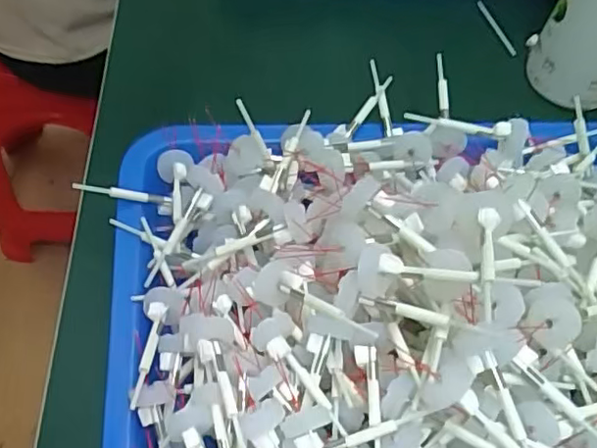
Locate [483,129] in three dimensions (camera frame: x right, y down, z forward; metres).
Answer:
(0.101, -0.049, 0.363)

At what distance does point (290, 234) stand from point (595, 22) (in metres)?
0.263

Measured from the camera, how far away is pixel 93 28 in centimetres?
75.6

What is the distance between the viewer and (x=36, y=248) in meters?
1.156

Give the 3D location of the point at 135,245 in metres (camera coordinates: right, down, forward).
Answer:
(-0.091, 0.013, 0.324)

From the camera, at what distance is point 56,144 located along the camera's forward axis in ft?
4.157

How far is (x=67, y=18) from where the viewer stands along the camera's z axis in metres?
0.725

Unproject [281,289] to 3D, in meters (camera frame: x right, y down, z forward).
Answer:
(-0.009, 0.032, 0.276)

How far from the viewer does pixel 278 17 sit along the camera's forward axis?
538 millimetres

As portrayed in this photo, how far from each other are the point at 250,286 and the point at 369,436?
0.091 meters

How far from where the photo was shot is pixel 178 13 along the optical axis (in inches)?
22.78

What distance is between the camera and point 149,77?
62.1 cm

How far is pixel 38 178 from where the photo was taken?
52.41 inches

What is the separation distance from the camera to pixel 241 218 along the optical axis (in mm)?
327
